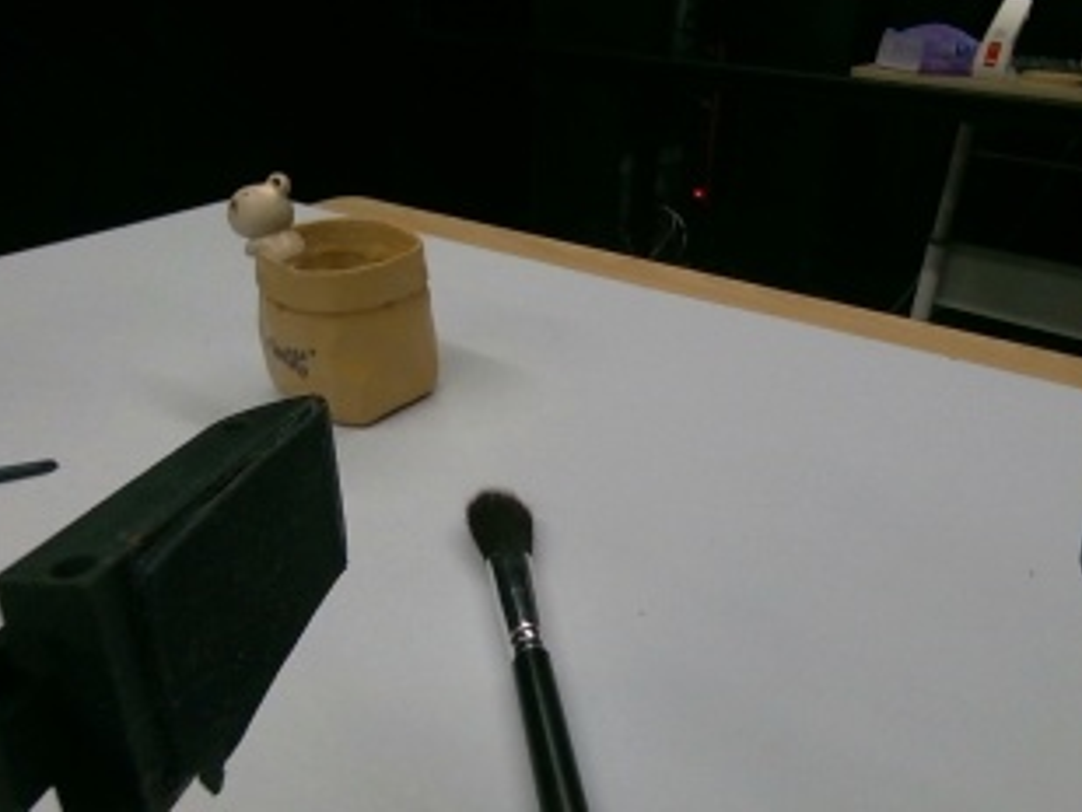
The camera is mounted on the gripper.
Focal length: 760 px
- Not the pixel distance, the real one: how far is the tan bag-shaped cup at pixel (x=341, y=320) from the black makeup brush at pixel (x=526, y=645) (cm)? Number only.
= 17.3
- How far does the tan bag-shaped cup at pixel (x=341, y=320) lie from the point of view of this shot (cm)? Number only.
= 32.5
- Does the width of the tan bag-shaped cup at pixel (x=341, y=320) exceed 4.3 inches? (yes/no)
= No
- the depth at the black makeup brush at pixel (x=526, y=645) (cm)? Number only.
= 22.5
